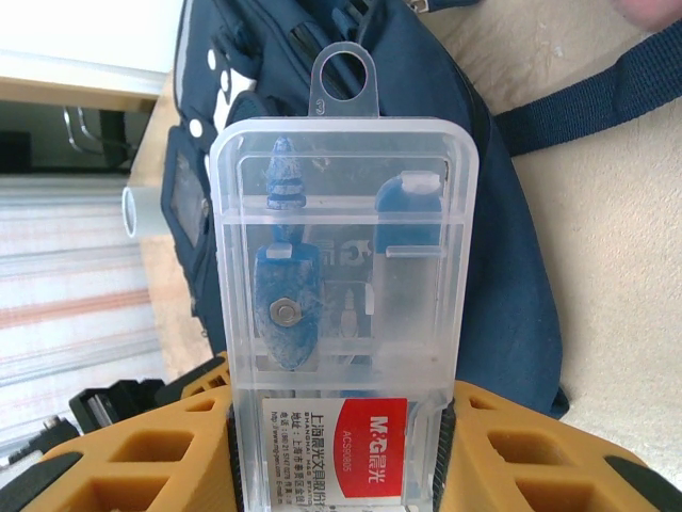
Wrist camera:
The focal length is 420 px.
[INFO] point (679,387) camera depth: 17.2 centimetres.
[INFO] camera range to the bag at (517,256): 19.9 centimetres.
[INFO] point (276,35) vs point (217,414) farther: Point (276,35).
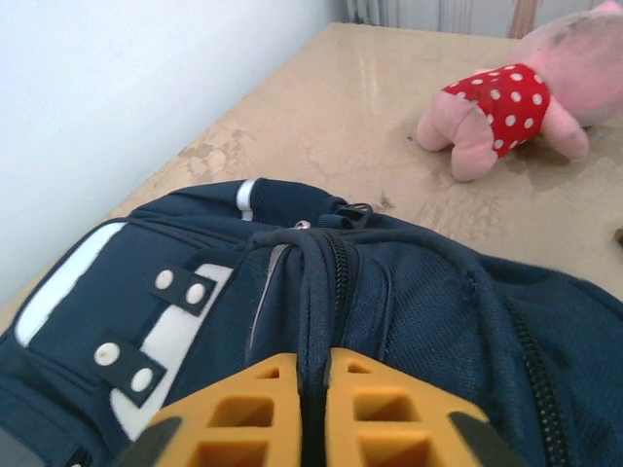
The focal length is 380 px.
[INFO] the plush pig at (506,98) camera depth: 30.4 centimetres.
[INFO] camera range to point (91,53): 40.5 centimetres.
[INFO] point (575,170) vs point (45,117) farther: Point (45,117).
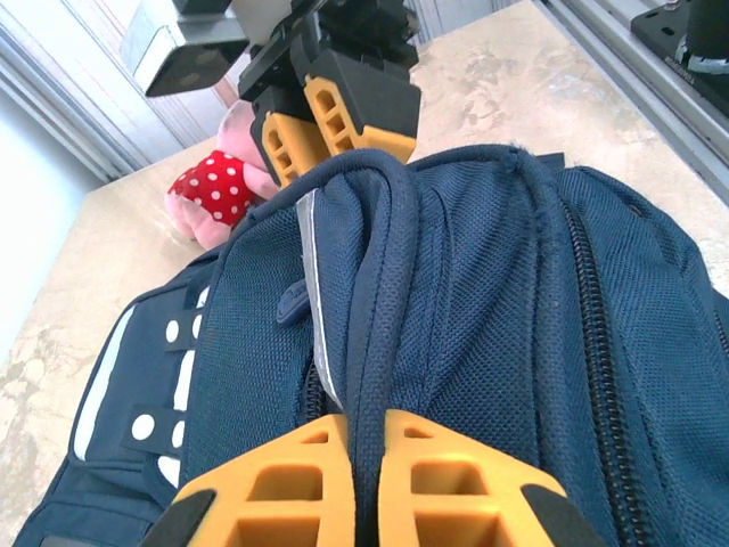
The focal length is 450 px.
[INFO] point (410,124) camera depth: 21.6 centimetres.
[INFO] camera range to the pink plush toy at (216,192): 44.9 centimetres.
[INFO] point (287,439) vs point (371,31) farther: Point (371,31).
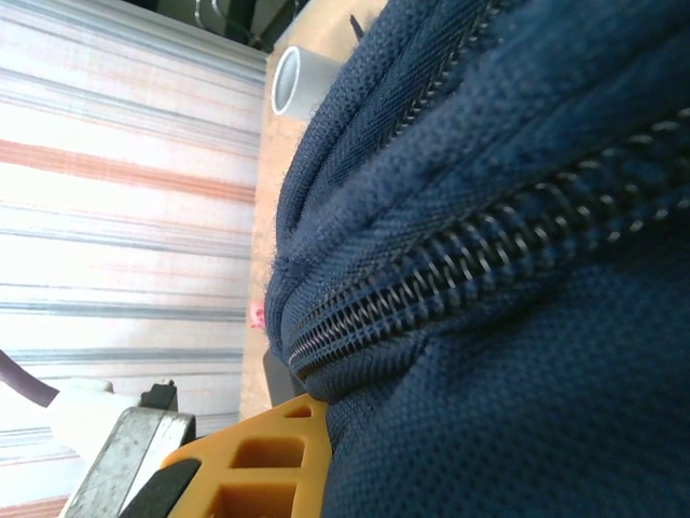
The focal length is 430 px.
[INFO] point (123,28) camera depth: 67.7 centimetres.
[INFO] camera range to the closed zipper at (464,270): 4.8 centimetres.
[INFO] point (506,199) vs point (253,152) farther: Point (253,152).
